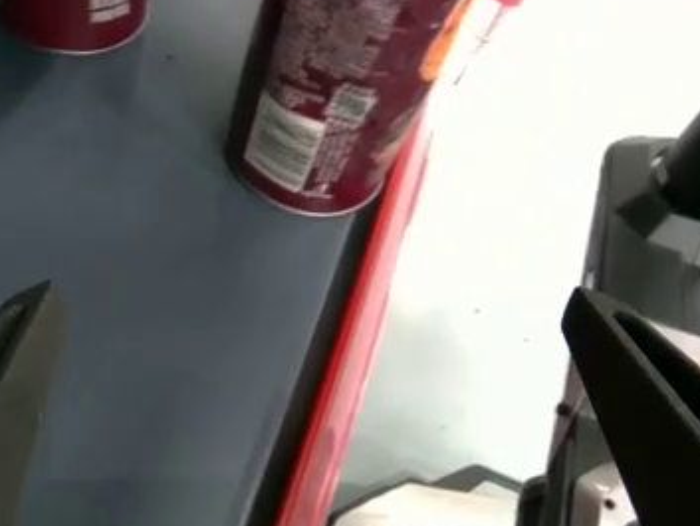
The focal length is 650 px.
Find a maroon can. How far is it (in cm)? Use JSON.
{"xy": [355, 30], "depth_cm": 18.7}
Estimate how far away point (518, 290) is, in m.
1.397
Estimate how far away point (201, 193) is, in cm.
24.2
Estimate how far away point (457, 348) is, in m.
1.321
